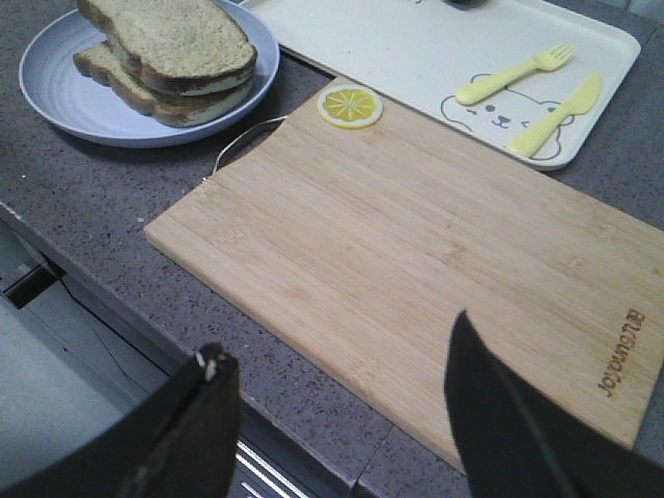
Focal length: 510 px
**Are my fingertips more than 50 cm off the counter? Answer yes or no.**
no

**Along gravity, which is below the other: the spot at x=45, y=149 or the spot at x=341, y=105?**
the spot at x=45, y=149

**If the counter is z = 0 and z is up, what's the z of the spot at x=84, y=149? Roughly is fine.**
0 cm

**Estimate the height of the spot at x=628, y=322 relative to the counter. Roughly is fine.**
2 cm

